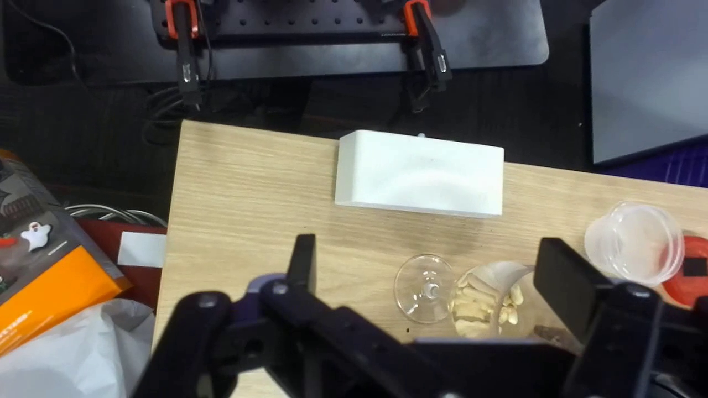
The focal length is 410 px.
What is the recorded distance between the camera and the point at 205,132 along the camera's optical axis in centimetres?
44.1

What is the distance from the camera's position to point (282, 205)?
44.8 centimetres

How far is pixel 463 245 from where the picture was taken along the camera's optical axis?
1.632ft

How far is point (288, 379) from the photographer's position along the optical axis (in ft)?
0.36

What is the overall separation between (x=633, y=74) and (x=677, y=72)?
0.15m

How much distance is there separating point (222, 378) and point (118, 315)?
0.50m

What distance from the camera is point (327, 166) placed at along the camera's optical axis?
0.46 metres

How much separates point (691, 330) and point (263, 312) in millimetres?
116

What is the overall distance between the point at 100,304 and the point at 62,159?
32.58 inches

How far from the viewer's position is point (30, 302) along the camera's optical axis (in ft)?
1.68

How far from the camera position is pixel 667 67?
3.799 ft

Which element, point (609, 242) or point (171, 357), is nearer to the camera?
point (171, 357)

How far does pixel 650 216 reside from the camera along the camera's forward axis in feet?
1.65

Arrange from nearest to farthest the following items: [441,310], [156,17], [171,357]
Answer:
[171,357] → [156,17] → [441,310]

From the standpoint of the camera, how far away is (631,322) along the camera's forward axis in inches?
3.69

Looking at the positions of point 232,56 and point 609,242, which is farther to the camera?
point 609,242

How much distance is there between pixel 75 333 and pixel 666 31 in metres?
1.55

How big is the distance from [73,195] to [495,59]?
1144 mm

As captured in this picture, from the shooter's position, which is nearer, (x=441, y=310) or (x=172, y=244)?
(x=172, y=244)

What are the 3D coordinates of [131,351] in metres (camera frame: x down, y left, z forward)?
(0.186, 0.274, 0.499)

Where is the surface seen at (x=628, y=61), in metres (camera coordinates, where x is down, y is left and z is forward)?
(-0.441, -0.866, 1.288)

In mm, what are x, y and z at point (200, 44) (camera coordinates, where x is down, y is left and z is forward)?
(-163, 161, 424)

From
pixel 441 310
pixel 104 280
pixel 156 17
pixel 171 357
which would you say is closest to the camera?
pixel 171 357
